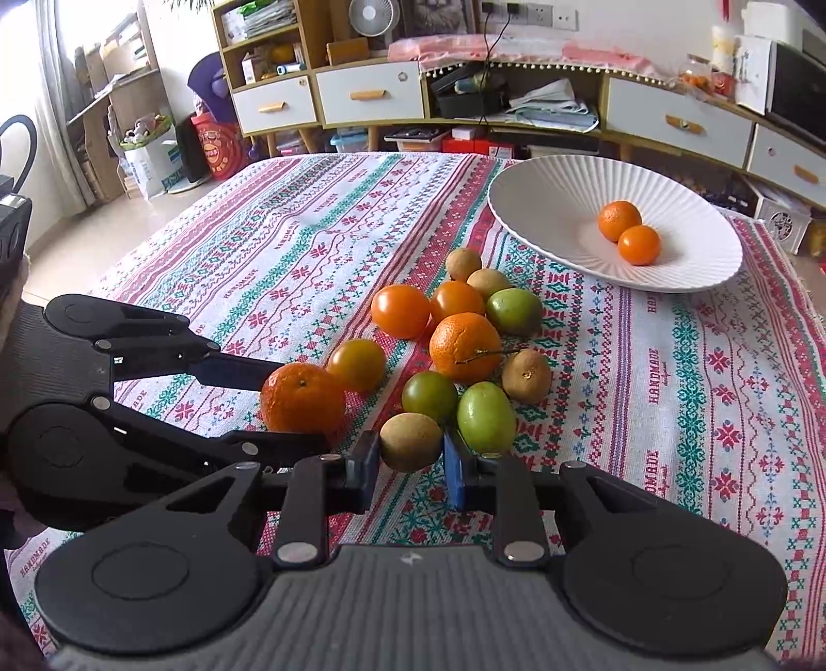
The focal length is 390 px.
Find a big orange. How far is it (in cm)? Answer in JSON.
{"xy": [463, 341], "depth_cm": 18.9}
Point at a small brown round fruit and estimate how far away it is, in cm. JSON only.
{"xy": [526, 373], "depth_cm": 18.3}
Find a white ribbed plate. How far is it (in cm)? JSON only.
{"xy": [549, 201], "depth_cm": 30.0}
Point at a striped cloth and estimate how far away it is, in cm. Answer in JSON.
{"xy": [695, 399], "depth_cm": 17.1}
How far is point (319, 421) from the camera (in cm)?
17.7
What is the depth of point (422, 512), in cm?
16.2
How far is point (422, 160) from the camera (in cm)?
42.7
